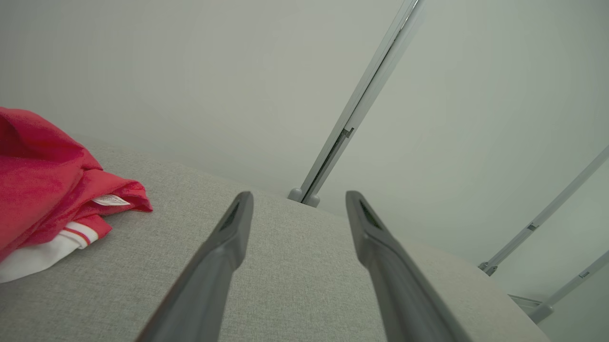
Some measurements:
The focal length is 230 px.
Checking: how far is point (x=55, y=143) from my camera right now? 0.190 meters
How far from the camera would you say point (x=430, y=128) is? 0.762 meters
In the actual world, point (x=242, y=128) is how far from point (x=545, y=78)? 0.979 meters
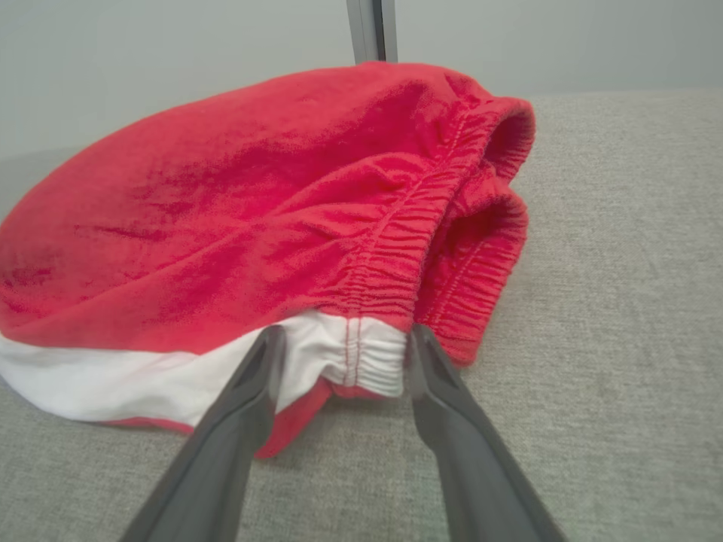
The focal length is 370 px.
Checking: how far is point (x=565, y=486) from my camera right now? 0.100 meters
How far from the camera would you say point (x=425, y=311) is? 0.125 meters
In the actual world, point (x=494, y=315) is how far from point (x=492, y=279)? 0.022 meters
